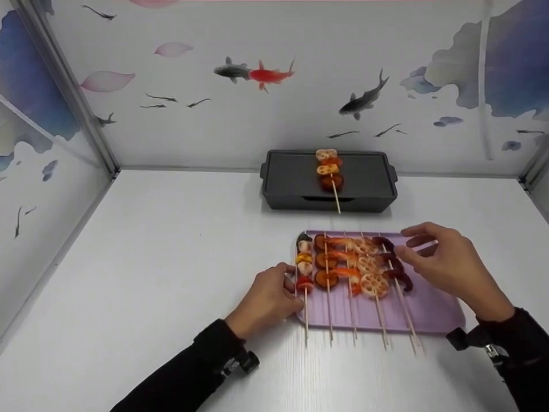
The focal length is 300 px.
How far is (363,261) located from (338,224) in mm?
128

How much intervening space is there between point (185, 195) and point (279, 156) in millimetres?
271

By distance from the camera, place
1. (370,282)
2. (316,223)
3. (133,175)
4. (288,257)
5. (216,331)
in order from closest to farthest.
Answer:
(216,331) < (370,282) < (288,257) < (316,223) < (133,175)

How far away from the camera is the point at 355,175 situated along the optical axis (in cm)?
75.2

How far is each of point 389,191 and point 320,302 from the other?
305 mm

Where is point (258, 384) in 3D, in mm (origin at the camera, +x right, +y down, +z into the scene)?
(-26, 285, 487)

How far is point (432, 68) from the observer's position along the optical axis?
68.3 cm

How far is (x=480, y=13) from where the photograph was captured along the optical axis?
1.983ft

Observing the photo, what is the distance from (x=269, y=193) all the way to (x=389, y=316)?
0.35 meters

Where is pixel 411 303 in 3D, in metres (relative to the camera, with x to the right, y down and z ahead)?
(0.262, 0.185, 0.583)

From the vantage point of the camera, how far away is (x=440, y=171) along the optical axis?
0.87m

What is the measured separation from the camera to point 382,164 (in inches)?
30.57

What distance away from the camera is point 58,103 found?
2.421 ft

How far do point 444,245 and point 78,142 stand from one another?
88.8cm

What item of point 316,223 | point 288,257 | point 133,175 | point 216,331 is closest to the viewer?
point 216,331

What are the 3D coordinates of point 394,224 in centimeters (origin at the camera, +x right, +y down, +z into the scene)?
(28.5, 4.3, 72.3)

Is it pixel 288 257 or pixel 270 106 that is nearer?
pixel 288 257

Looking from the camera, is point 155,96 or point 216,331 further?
point 155,96

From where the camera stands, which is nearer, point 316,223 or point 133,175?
point 316,223

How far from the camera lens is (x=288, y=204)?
0.73 meters

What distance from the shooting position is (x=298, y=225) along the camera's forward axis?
728mm

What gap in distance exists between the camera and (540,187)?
82.7cm

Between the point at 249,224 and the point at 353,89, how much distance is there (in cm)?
41.1
